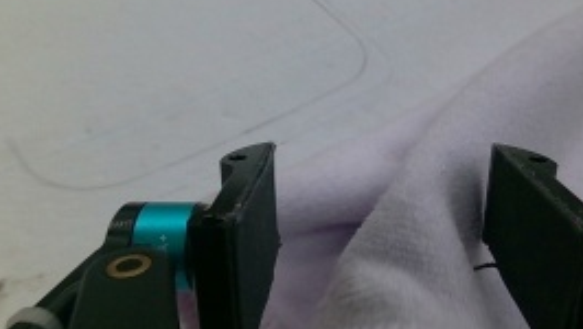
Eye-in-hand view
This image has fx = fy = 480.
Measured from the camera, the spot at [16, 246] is 14.3 cm away.
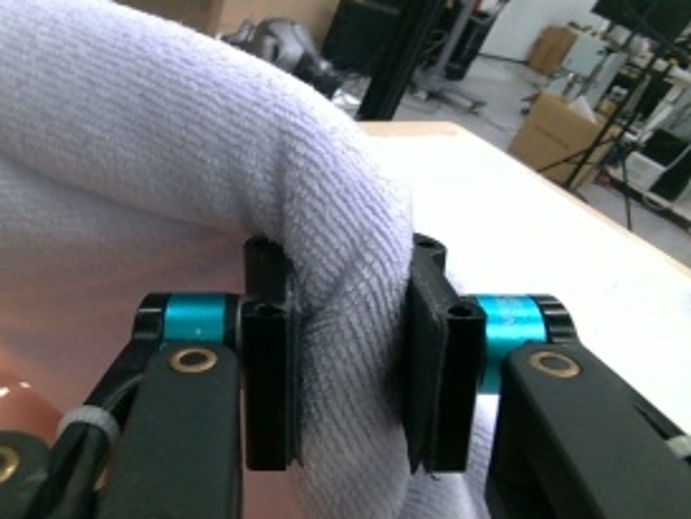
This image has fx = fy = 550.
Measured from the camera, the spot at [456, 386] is 7.7 cm away.
